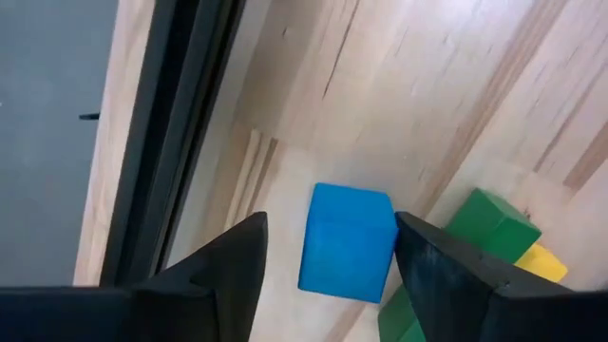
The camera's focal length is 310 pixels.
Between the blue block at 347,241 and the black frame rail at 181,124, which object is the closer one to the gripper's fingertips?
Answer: blue block
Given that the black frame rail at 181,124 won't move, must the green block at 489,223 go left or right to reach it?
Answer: left
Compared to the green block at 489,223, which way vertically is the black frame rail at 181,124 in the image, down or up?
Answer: up
